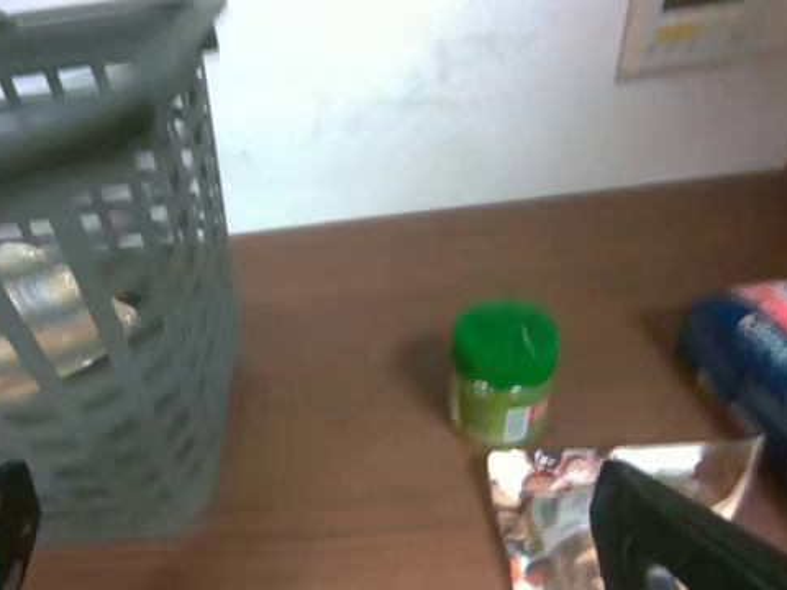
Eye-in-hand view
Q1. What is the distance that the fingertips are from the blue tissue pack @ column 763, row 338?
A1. 38 centimetres

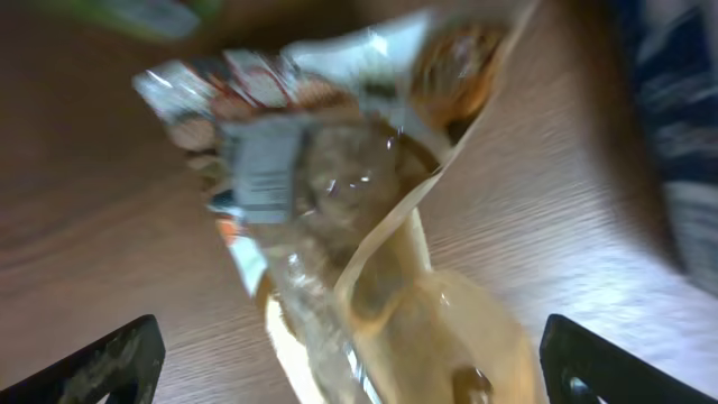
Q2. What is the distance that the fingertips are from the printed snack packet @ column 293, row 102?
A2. 8 centimetres

